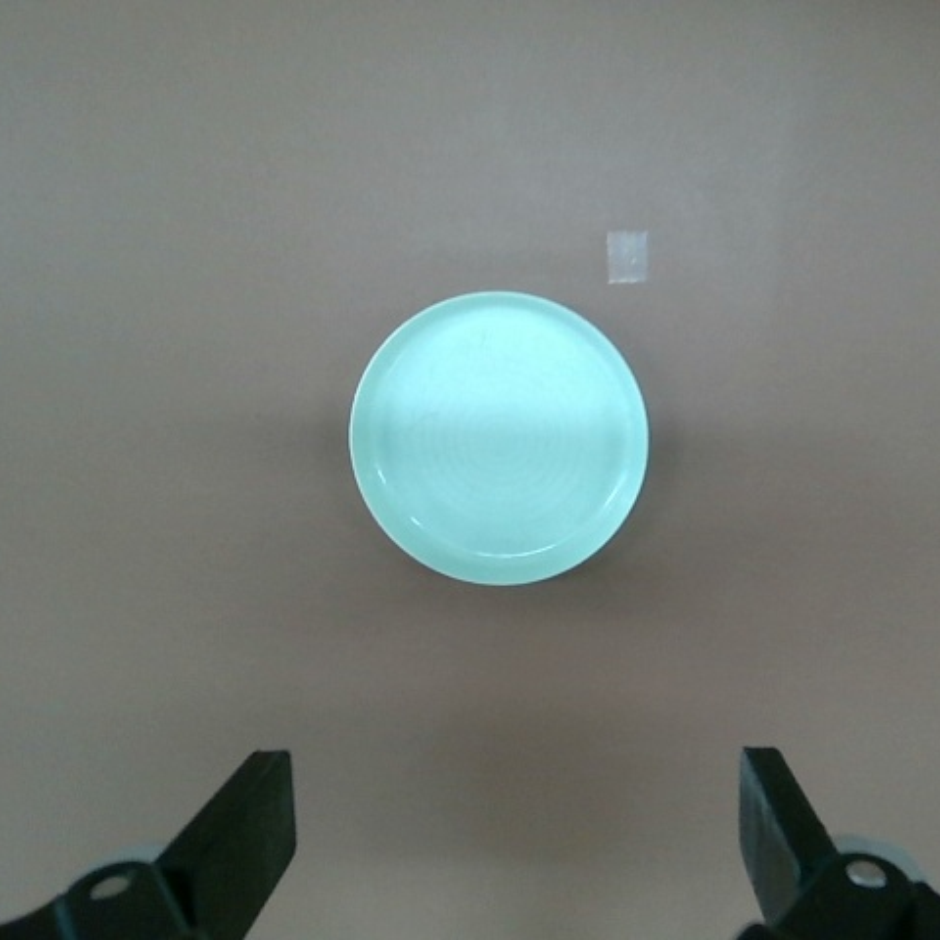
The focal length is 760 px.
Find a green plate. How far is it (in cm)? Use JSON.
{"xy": [500, 429], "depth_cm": 48.1}
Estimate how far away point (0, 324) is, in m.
0.46
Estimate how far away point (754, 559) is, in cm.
50.1
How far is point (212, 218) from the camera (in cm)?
45.1
